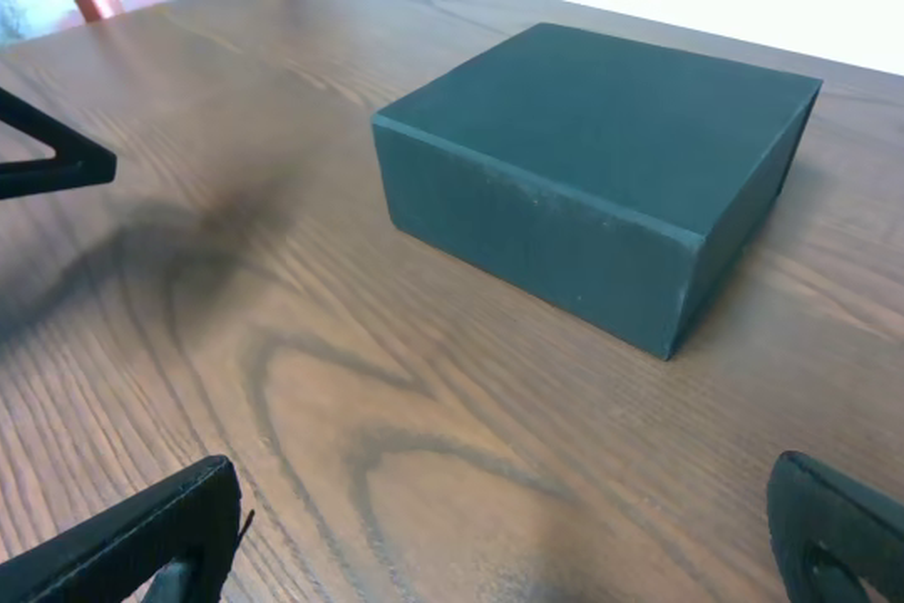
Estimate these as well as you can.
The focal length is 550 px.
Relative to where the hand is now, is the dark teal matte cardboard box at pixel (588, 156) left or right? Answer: right
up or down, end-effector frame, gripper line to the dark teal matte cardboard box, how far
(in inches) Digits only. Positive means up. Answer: +1
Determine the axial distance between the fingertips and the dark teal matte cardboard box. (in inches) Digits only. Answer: 8
